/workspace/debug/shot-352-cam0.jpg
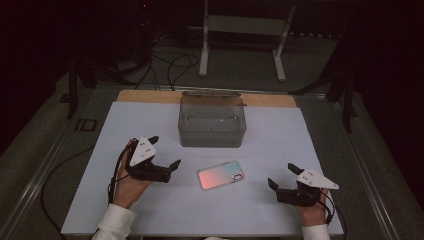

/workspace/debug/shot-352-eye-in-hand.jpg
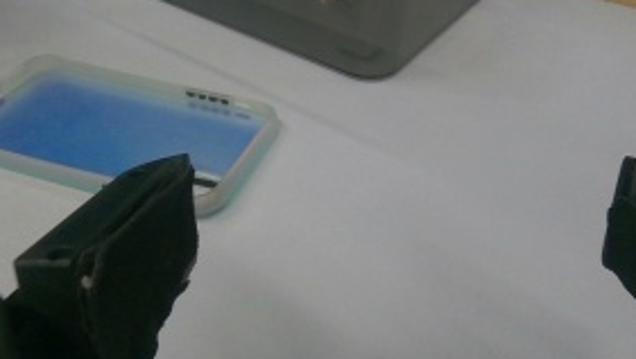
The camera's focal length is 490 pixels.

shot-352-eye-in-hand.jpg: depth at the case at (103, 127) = 24.8 centimetres
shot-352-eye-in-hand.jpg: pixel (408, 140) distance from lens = 24.1 centimetres
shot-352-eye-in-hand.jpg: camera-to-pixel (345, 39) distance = 26.4 centimetres
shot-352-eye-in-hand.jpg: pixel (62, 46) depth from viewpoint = 30.5 centimetres
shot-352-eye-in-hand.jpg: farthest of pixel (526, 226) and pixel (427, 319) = pixel (526, 226)
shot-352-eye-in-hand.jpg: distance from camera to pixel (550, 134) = 24.4 centimetres
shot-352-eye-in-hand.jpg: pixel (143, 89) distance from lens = 27.2 centimetres
